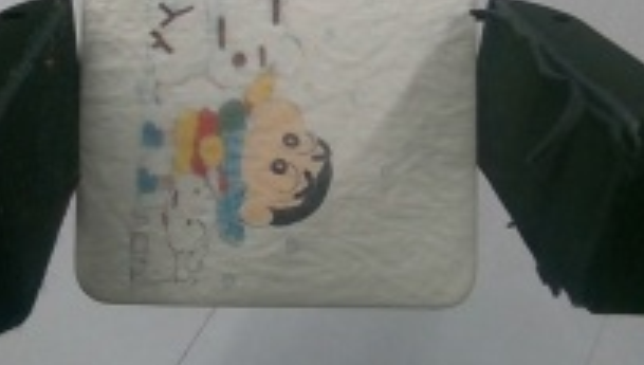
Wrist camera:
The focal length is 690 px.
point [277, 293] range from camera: 0.104 metres
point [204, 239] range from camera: 0.102 metres
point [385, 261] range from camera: 0.106 metres
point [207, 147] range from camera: 0.102 metres
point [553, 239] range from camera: 0.093 metres
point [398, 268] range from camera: 0.107 metres
